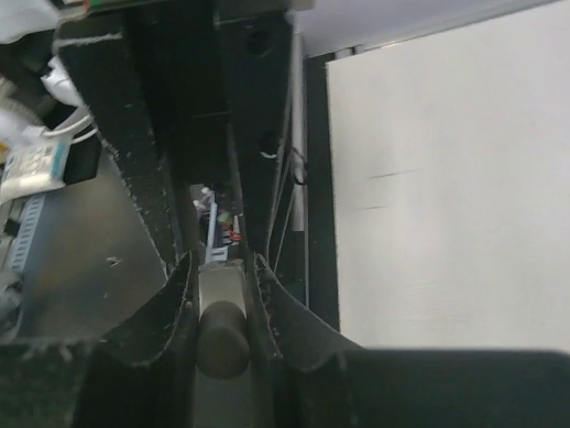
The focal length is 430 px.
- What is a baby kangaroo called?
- A joey
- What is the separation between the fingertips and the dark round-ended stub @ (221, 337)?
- Around 3.8 centimeters to the dark round-ended stub @ (221, 337).
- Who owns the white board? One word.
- Unknown
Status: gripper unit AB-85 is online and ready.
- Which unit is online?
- Unit AB-85
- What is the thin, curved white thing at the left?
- It looks like a white cable.
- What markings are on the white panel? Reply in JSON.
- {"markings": "thin dark lines"}
